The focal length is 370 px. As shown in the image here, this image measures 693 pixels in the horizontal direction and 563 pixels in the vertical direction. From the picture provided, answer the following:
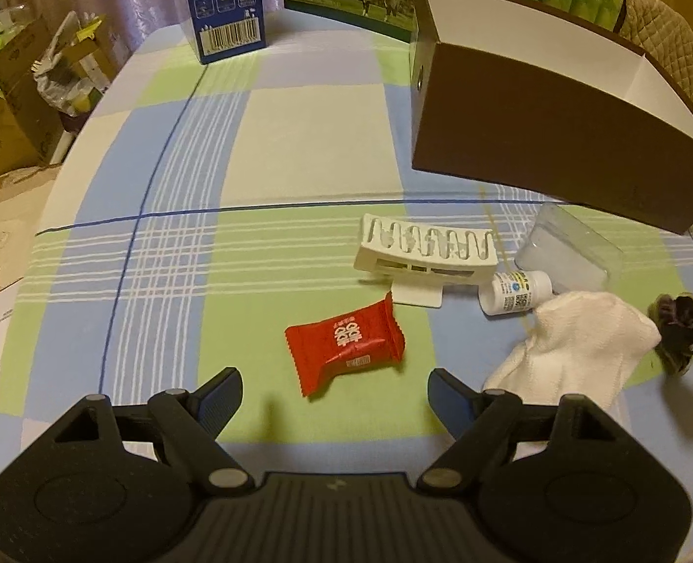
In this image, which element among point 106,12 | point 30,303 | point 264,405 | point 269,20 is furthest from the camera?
point 106,12

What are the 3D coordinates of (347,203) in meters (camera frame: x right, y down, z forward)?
(0.001, -0.060, 0.275)

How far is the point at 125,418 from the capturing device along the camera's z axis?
82 millimetres

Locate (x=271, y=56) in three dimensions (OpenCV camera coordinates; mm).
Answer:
(-93, -286, 393)

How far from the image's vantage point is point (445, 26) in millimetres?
366

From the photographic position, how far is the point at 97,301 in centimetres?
22.6

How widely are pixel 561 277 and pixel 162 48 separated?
1.939ft

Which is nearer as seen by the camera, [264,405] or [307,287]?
[264,405]

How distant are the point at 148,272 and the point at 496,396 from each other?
0.24m

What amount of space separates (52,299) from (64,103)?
0.83 m

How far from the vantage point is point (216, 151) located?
0.30 metres

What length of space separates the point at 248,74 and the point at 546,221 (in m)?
0.36

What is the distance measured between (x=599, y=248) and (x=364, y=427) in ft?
0.83

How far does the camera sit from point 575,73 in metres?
0.37

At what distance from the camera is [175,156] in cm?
29.9

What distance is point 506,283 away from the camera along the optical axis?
0.21 metres

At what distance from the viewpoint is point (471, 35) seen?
0.37 metres

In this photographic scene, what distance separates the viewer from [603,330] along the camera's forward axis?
0.15m

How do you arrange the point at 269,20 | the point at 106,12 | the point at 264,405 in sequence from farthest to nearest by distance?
the point at 106,12, the point at 269,20, the point at 264,405

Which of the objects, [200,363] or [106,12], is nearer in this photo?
[200,363]

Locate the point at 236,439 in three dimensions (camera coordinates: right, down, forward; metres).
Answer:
(-0.062, 0.090, 0.187)

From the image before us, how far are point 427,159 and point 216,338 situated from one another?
21.1 cm
